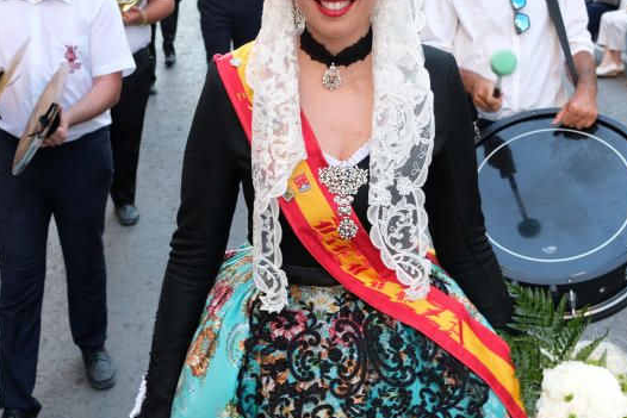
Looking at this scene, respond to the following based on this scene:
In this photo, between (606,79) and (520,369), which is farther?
(606,79)

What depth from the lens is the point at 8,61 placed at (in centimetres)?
374

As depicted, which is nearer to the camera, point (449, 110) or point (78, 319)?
point (449, 110)

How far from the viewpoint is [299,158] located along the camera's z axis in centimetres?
207

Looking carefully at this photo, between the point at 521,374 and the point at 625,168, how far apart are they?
1323 mm

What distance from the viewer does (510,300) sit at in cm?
233

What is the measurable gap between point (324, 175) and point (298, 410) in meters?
0.50

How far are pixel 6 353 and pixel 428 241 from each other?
2230 millimetres

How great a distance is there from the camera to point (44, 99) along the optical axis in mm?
3387

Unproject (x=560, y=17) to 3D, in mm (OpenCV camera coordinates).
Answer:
(1059, -821, 4076)

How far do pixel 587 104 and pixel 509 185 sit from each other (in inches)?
15.4

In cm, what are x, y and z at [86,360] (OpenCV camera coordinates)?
(-103, 68, 444)

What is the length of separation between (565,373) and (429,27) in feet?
8.29

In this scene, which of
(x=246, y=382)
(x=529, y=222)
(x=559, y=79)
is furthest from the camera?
(x=559, y=79)

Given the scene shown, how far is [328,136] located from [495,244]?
3.71 feet

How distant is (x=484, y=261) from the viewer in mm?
2313

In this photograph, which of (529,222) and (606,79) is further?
(606,79)

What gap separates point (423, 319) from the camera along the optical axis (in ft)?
6.82

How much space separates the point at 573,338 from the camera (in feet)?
7.06

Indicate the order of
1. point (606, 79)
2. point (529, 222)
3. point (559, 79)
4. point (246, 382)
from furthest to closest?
point (606, 79), point (559, 79), point (529, 222), point (246, 382)

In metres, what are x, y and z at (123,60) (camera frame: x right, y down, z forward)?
(-0.78, -0.61, 3.94)

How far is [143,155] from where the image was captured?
757 centimetres

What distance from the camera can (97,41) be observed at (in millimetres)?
3858
